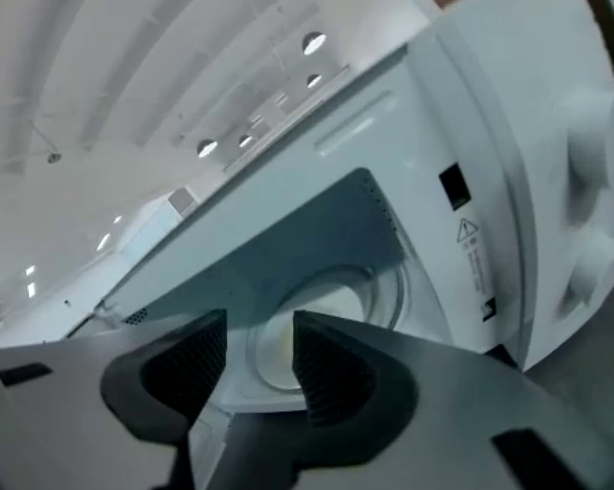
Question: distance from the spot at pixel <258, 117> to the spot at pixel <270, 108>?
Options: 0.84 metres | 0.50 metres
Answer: 0.50 metres

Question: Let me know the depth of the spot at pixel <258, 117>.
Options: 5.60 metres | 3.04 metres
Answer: 5.60 metres

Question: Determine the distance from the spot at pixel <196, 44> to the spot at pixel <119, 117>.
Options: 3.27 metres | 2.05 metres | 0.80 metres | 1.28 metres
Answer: 2.05 metres

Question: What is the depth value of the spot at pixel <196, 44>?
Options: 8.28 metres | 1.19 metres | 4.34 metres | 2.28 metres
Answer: 2.28 metres

